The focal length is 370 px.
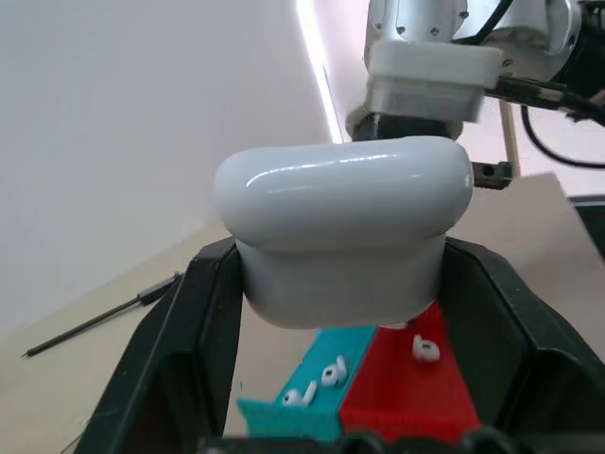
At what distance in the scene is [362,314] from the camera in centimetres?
9.3

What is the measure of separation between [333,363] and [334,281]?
22.9 cm

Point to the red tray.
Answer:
(402, 389)

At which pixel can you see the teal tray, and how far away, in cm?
[321, 377], 28.1 cm

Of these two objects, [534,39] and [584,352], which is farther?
[534,39]

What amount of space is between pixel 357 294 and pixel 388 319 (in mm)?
11

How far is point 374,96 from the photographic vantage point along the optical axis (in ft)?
0.592

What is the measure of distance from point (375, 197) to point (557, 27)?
25.9 cm

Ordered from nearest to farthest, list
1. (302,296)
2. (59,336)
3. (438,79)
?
1. (302,296)
2. (438,79)
3. (59,336)

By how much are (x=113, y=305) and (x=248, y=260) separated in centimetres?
57.5

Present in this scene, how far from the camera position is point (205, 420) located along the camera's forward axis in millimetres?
67

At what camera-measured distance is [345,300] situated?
9.0 centimetres

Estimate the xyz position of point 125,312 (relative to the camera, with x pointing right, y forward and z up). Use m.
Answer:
(-0.258, 0.531, -0.121)

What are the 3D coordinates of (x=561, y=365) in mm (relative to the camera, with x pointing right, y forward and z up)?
(42, 59, -22)

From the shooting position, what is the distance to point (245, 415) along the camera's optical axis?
0.762 ft

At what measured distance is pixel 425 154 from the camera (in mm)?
73

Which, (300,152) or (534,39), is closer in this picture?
(300,152)

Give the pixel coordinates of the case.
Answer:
[340,218]

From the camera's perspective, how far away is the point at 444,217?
0.073 metres

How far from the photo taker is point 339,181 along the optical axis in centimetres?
7.3
